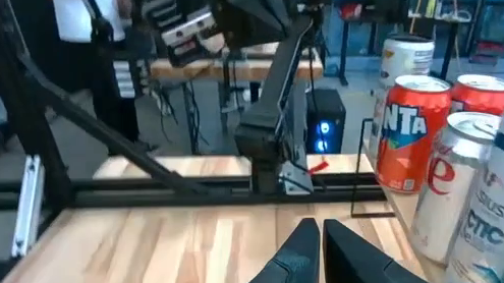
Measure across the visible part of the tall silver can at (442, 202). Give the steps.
Real size ≈ 12.6 cm
Opposite edges: (425, 255), (473, 112)
Size in pixels = √((473 − 425)² + (255 − 112)²) = 151 px
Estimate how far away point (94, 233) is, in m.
0.529
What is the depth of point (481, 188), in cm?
20.7
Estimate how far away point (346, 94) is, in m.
3.525
